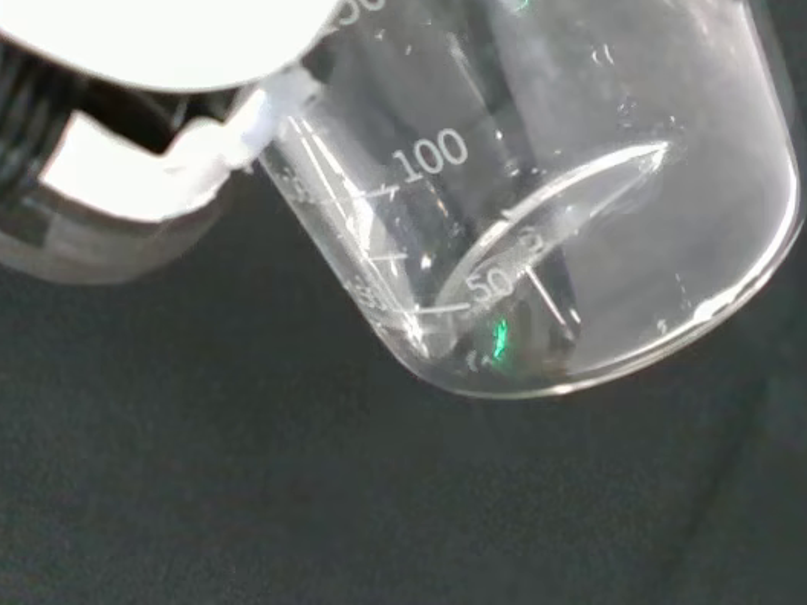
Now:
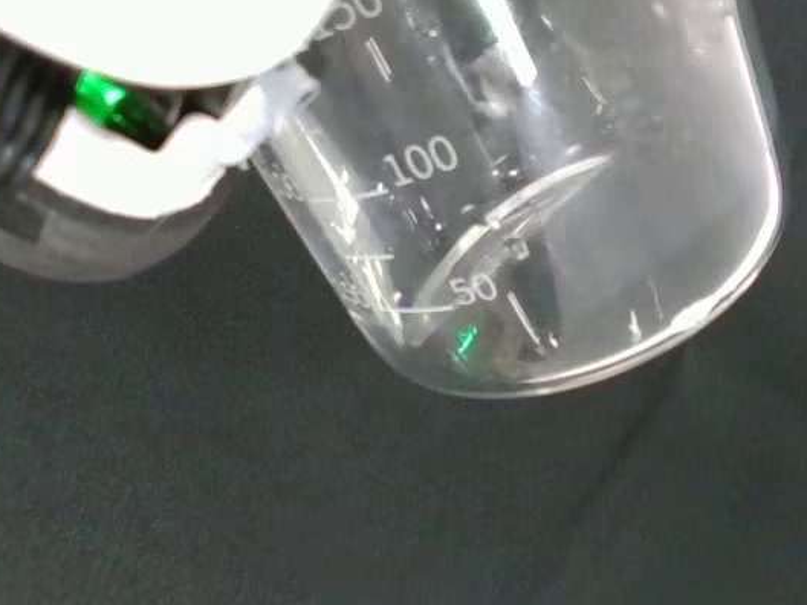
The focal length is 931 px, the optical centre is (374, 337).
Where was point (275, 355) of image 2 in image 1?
[311, 414]
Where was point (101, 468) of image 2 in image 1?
[134, 546]
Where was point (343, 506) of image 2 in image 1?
[398, 576]
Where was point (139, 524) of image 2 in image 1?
out of view
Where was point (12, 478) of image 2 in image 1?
[42, 562]
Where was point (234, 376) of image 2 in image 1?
[268, 439]
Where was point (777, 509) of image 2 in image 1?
out of view
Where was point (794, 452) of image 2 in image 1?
out of view
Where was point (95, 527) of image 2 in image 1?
out of view
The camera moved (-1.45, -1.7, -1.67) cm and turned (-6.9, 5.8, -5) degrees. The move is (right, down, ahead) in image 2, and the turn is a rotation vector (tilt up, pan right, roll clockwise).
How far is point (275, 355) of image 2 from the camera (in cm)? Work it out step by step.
Match in image 1: (311, 414)
Lens distortion: small
With the camera's turn undone = (311, 414) rotated by (6.9, -5.8, 5) degrees = (214, 292)
Parallax in y = 292 - 355 = -63 px
Pixels from centre = 292 - 337 = -45 px
Depth = (focal length * move down - pixels from centre * move ahead) / parallax = (931 * (-1.7) - (-45) * (-1.67)) / (-63) = (-1582.7 - 75.15) / (-63) = -1657.85 / (-63) = 26.3 cm
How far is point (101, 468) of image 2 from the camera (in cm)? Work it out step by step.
Match in image 1: (134, 546)
Lens distortion: small
With the camera's turn undone = (134, 546) rotated by (6.9, -5.8, 5) degrees = (23, 410)
Parallax in x = 23 - 101 = -78 px
Pixels from centre = 23 - 374 = -351 px
Depth = (focal length * move right - pixels from centre * move ahead) / parallax = (931 * (-1.45) - (-351) * (-1.67)) / (-78) = (-1349.95 - 586.17) / (-78) = -1936.12 / (-78) = 24.8 cm
